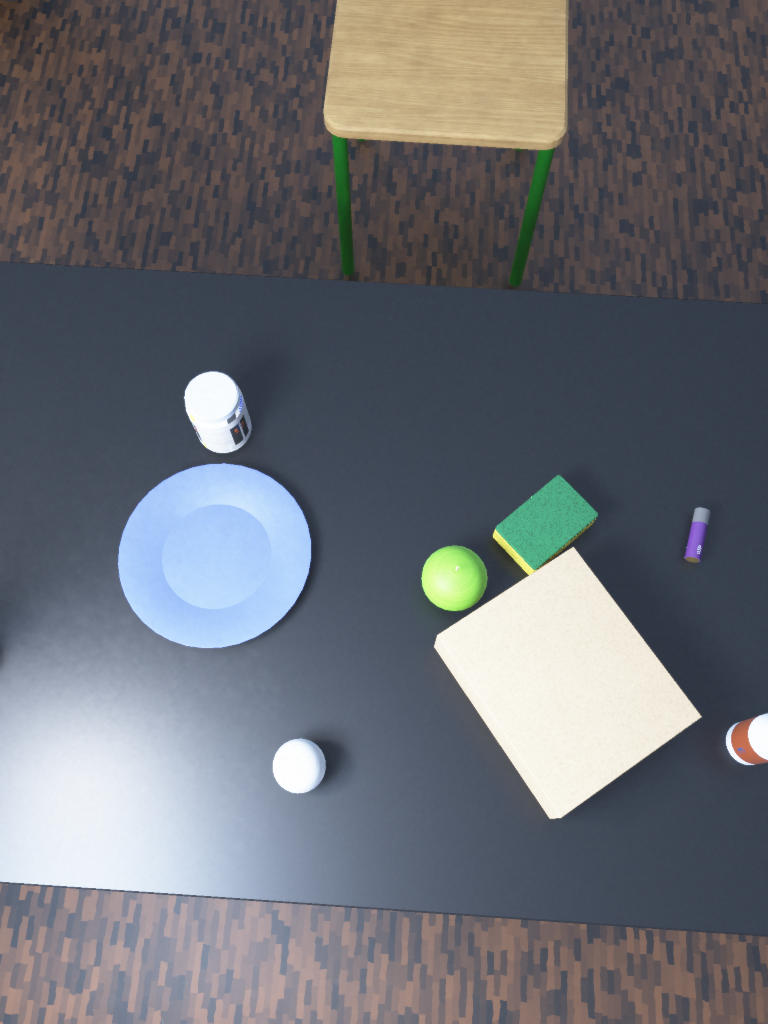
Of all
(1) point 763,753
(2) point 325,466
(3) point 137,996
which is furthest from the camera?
(3) point 137,996

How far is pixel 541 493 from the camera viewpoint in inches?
42.14

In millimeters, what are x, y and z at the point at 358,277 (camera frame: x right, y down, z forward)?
(-58, -532, 2036)

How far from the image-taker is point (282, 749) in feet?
3.148

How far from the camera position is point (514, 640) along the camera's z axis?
38.45 inches

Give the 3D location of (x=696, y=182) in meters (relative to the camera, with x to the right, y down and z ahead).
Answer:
(0.740, -0.780, 2.125)

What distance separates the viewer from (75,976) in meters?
1.559

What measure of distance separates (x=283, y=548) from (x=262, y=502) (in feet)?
0.211

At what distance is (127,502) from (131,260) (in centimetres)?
113.4

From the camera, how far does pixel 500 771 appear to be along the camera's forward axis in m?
0.995

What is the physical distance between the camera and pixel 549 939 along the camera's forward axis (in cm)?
157.9

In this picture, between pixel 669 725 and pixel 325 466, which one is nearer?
pixel 669 725

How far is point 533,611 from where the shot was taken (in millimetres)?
987

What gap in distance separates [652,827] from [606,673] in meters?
0.178

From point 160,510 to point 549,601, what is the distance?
0.474 m

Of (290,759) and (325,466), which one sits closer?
(290,759)

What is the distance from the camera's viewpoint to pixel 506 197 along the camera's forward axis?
2.110m
